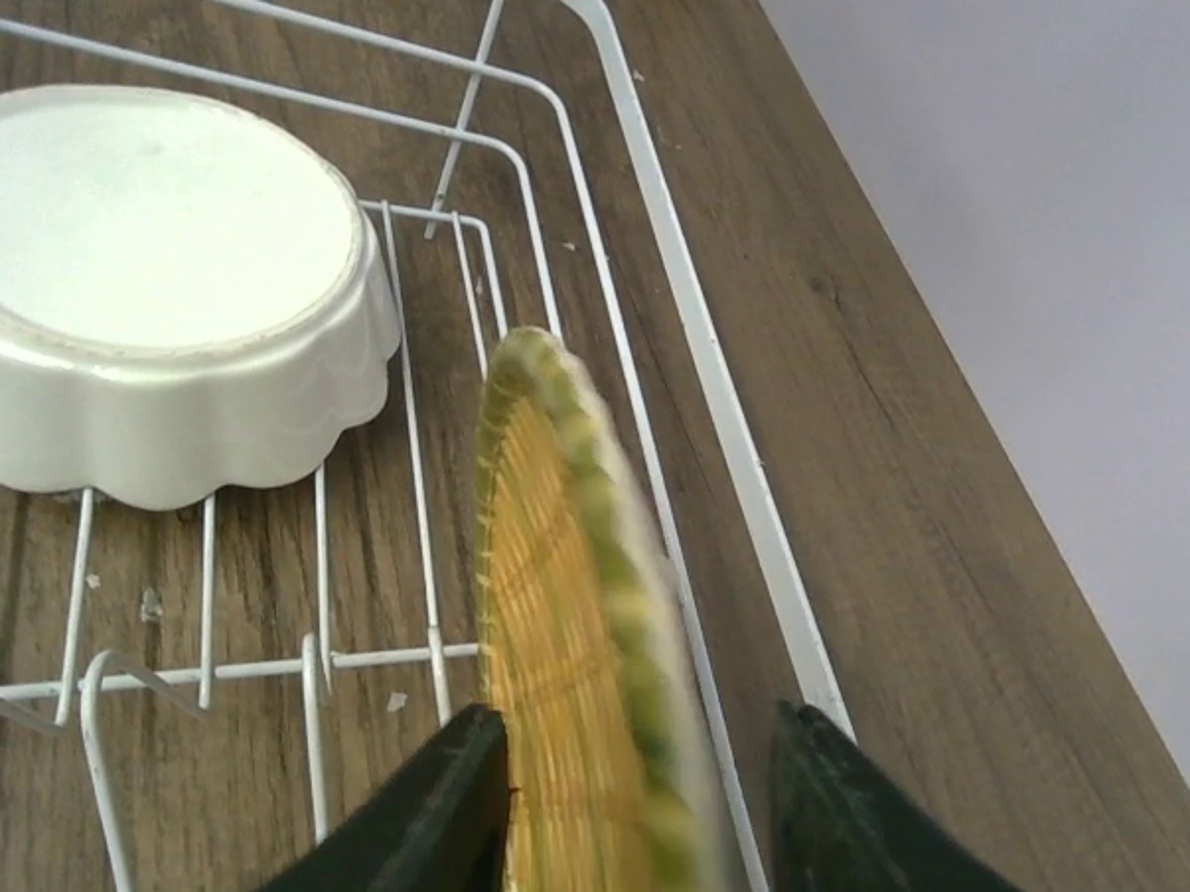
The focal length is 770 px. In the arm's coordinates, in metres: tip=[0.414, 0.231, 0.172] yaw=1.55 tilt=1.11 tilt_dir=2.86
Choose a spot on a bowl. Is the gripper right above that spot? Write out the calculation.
Bowl: at (180, 277)
Going straight down, the gripper lands at: (377, 885)
Offset right in the picture ≈ -0.091 m
Offset up in the picture ≈ 0.130 m
Picture right, in the arm's axes = (cos(yaw), sin(yaw)) = (cos(1.55), sin(1.55)) = (0.021, 1.000)
Picture up, in the arm's axes = (-sin(yaw), cos(yaw)) = (-1.000, 0.021)
Move = offset right × picture right + offset up × picture up = -0.091 × (0.021, 1.000) + 0.130 × (-1.000, 0.021) = (-0.132, -0.088) m
Goal = tip + move = (0.414, 0.231) + (-0.132, -0.088) = (0.282, 0.143) m
Distance to move = √((-0.132)² + (-0.088)²) = 0.159 m
Lined up (within 0.02 m)? 0.159 ≥ 0.02, so no
